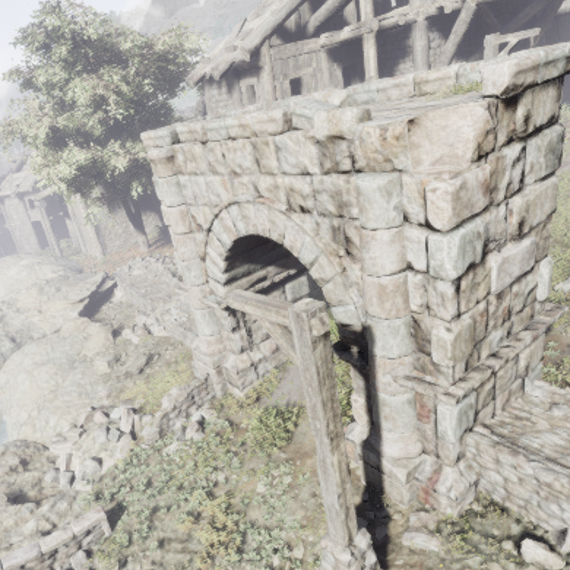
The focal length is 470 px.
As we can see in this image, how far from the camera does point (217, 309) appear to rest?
11.2m

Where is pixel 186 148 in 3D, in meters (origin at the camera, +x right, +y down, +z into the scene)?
(-2.02, -2.70, 9.46)

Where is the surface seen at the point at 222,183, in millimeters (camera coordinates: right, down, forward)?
(-1215, -1882, 8953)

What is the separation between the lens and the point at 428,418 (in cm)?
716

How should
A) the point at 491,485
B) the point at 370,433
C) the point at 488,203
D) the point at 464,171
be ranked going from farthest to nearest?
the point at 370,433 > the point at 491,485 > the point at 488,203 > the point at 464,171

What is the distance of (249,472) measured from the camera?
926 centimetres

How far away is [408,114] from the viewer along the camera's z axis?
605 cm

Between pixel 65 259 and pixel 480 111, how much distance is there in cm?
3381

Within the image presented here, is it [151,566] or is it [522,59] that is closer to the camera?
[522,59]

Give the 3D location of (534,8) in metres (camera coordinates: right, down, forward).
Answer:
(8.25, -9.25, 17.97)

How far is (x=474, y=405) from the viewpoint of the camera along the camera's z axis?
7.00 meters

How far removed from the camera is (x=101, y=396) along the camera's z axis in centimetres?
1398

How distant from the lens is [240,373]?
1120 centimetres

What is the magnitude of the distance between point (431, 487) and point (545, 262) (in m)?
3.77

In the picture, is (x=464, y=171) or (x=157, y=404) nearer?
(x=464, y=171)

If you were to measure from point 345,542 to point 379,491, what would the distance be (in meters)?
1.88

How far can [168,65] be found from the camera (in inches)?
963

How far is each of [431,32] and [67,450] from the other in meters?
18.3

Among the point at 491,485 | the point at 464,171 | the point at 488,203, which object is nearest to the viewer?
the point at 464,171

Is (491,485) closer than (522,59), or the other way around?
(522,59)

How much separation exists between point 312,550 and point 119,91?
20790 mm

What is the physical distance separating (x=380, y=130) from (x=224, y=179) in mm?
3672

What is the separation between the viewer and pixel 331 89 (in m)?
9.27
